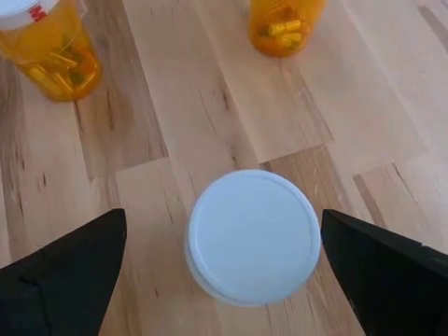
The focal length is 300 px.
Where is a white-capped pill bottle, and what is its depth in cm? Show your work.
Pixel: (255, 236)
Edges: (252, 169), (252, 305)
Size in pixels = 305 - 169 = 136 px
True size ~ 3.5 cm
Distance = focal length * true size / size in pixels = 300 * 3.5 / 136 = 7.7 cm
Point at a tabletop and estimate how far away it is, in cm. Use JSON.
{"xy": [176, 104], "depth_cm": 17.2}
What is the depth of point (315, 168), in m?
0.159
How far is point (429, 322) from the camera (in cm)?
6.3
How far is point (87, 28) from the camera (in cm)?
19.0
